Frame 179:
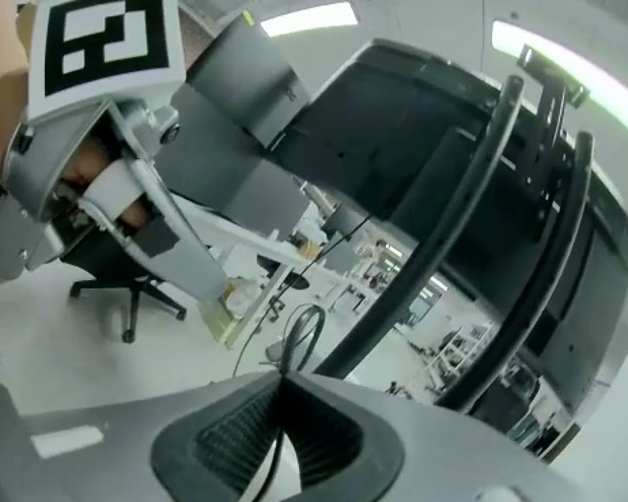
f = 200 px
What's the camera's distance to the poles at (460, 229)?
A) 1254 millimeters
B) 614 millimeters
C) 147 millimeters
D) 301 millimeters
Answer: D) 301 millimeters
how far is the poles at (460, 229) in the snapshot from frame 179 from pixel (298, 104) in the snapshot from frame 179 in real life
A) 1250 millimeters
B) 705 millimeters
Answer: B) 705 millimeters
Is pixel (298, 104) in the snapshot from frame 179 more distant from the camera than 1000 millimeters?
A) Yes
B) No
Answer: B) No
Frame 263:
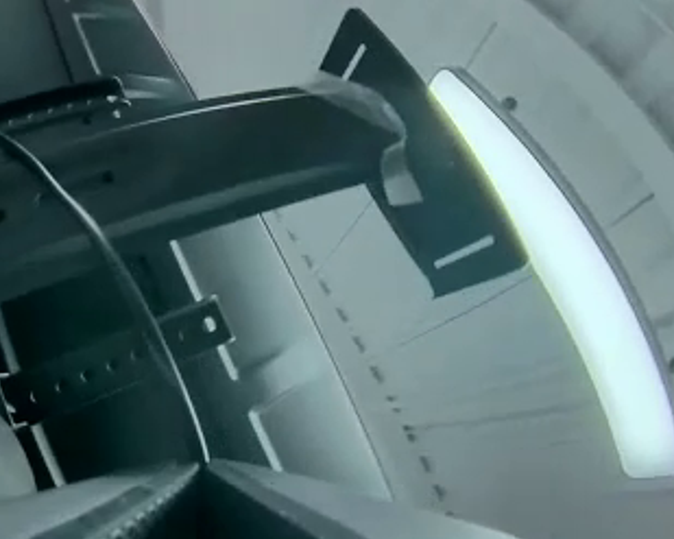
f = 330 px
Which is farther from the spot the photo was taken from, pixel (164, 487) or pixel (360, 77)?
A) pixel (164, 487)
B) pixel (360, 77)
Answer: B) pixel (360, 77)
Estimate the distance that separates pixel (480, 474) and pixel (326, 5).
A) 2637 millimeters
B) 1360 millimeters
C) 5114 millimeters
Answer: A) 2637 millimeters
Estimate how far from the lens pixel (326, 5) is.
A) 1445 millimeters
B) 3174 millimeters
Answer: A) 1445 millimeters
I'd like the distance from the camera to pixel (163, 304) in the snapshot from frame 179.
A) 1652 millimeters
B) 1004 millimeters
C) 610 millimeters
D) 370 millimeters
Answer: B) 1004 millimeters
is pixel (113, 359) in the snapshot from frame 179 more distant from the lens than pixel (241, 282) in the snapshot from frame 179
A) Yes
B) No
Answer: B) No
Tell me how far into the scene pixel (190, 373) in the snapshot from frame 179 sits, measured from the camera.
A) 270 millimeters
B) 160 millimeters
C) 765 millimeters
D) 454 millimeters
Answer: C) 765 millimeters
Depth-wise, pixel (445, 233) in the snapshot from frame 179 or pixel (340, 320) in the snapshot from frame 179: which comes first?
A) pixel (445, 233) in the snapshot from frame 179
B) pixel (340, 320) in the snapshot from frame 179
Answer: A) pixel (445, 233) in the snapshot from frame 179
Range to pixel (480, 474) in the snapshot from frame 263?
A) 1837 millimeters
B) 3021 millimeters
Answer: A) 1837 millimeters
